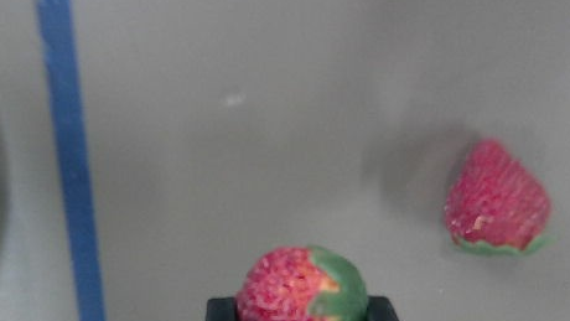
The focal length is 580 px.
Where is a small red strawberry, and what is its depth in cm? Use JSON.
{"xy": [497, 210], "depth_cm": 17.3}
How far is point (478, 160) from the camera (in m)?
0.18
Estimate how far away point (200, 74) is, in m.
0.17
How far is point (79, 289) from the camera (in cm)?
20.6
